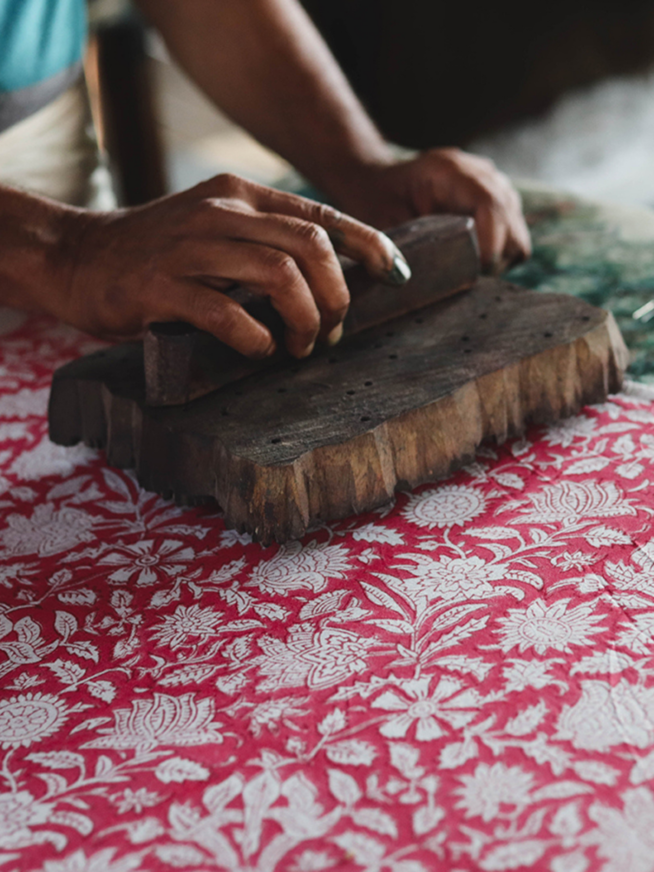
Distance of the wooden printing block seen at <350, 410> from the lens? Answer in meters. 0.578 meters from the camera.
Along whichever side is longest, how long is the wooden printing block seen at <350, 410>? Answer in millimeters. 270 millimeters, roughly.
